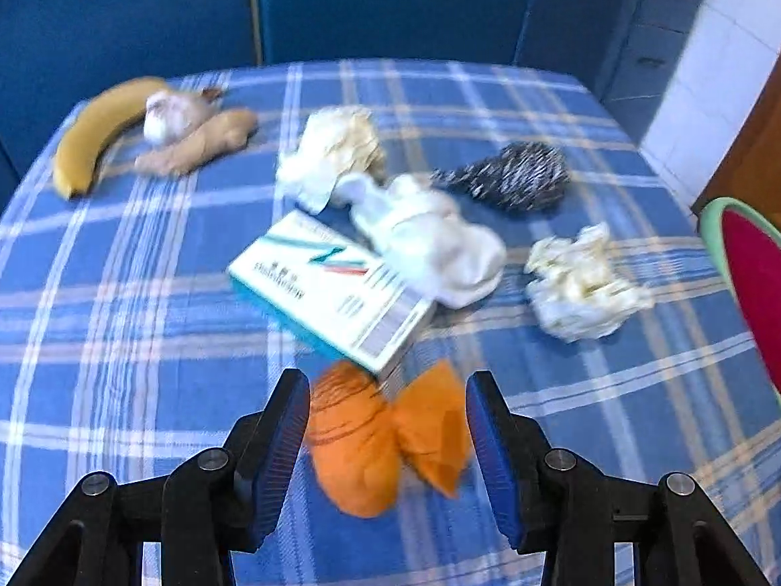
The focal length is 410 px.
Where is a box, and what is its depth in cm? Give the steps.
Pixel: (324, 284)
Endpoints: (298, 335), (362, 247)
Apparent size = sqrt((362 - 298)^2 + (335 - 247)^2) = 109 px
True size: about 5.2 cm
Depth = focal length * true size / apparent size = 410 * 5.2 / 109 = 19.6 cm
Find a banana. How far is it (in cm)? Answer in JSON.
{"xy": [115, 109], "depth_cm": 26.6}
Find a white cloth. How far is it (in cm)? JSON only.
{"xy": [577, 297], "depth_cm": 17.0}
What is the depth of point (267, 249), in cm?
19.5
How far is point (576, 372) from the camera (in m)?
0.19
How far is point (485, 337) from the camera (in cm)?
19.7
